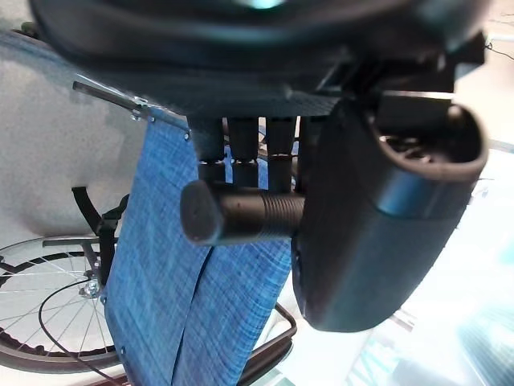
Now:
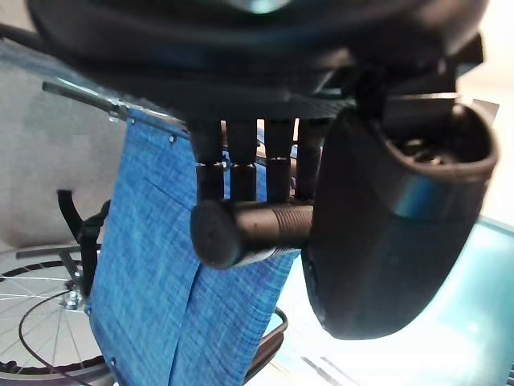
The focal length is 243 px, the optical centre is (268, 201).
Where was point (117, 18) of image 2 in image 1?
on the gripper
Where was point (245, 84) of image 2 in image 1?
on the gripper
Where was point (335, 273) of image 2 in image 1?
on the gripper
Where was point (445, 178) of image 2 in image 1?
on the gripper
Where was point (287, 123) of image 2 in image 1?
on the gripper
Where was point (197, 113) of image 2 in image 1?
on the gripper
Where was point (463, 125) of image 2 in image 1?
on the gripper
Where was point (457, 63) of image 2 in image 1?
on the gripper
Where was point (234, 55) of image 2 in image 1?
on the gripper
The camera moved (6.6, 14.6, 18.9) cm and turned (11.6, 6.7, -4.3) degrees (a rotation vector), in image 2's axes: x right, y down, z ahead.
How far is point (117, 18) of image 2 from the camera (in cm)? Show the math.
In image 1: it moves with the camera, so can't triangulate
Depth by eye ~ 4.2 cm
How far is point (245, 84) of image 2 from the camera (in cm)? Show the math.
In image 1: it moves with the camera, so can't triangulate
Depth by eye ~ 5.6 cm
